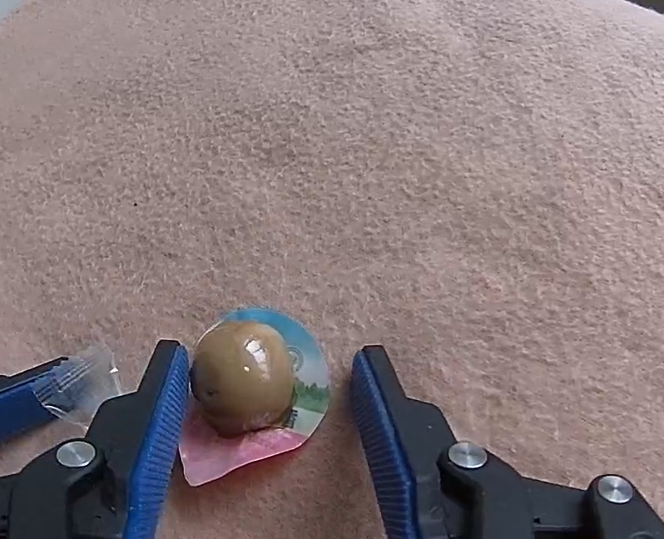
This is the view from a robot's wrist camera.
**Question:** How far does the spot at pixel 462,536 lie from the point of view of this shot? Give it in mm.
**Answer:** 68 millimetres

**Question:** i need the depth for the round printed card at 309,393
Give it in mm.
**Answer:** 125 millimetres

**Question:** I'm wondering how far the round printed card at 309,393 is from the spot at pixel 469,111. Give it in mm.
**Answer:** 99 millimetres

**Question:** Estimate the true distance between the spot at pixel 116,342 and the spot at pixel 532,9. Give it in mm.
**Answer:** 189 millimetres

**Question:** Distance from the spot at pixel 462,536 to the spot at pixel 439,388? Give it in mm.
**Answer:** 56 millimetres

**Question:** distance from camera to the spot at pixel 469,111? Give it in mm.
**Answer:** 155 millimetres

